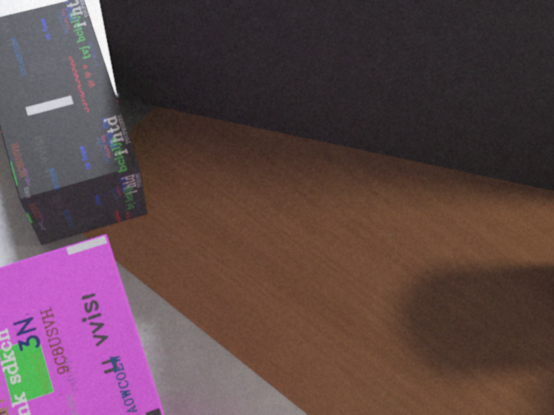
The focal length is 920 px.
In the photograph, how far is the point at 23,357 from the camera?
0.991ft

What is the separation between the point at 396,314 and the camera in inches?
23.77

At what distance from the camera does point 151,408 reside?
0.298 m

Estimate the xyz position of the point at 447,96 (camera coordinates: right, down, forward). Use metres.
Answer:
(0.105, -0.068, 0.563)

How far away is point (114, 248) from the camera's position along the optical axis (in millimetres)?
608

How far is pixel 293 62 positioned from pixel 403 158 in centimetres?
12.8

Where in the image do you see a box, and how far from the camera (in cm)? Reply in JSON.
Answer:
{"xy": [60, 120], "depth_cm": 55.7}

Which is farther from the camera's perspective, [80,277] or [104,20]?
[104,20]

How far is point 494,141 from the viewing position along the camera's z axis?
1.968 ft

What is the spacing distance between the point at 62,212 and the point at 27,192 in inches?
1.43

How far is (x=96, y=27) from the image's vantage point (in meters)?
0.673

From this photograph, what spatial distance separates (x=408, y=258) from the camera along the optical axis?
24.39 inches

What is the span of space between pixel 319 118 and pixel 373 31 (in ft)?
0.373

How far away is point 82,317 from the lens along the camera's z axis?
30.8 centimetres

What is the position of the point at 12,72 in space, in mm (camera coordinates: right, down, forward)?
(-162, -83, 567)

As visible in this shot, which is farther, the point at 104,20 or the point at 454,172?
the point at 454,172

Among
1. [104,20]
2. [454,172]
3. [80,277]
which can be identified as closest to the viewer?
[80,277]

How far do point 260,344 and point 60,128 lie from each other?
0.603 feet
